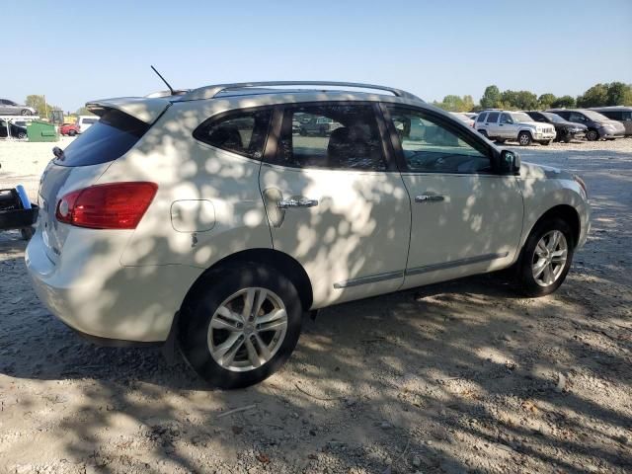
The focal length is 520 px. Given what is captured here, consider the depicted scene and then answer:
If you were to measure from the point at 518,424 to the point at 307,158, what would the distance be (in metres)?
1.98

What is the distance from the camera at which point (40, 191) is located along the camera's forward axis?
3424 mm

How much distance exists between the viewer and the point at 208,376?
3037mm

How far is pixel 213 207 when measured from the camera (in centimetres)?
287

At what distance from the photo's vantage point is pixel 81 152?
3.16m

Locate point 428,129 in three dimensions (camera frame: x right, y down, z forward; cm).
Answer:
(86, -82, 396)

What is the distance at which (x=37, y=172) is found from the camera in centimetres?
1432

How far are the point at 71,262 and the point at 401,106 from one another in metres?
2.44

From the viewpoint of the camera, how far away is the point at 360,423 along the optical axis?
112 inches

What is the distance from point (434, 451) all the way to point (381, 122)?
7.10ft

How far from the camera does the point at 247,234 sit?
2.96m

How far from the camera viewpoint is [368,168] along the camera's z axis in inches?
138

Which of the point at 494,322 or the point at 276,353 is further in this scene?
the point at 494,322

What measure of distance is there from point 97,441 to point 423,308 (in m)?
2.76

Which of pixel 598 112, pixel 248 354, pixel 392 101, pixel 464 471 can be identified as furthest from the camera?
pixel 598 112

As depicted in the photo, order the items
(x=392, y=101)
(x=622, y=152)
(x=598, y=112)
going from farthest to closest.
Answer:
(x=598, y=112)
(x=622, y=152)
(x=392, y=101)

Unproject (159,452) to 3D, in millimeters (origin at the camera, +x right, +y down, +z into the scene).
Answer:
(-784, 1081, 2588)

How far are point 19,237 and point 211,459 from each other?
556 cm

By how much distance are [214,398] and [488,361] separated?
6.05 ft

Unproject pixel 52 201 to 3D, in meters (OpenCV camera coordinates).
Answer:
(-1.55, -0.21, 3.04)

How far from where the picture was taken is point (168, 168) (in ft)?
9.29

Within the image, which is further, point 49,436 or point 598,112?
point 598,112

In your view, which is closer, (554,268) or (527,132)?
(554,268)
